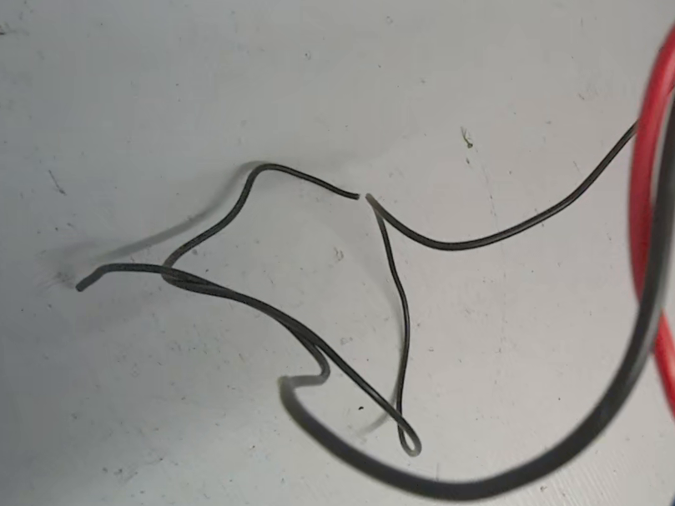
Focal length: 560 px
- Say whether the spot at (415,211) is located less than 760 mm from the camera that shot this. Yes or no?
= yes
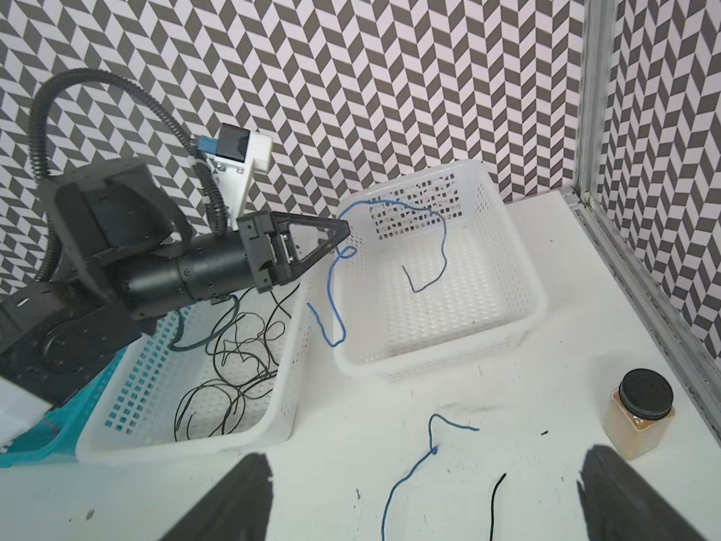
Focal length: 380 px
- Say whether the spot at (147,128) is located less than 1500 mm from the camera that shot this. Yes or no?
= yes
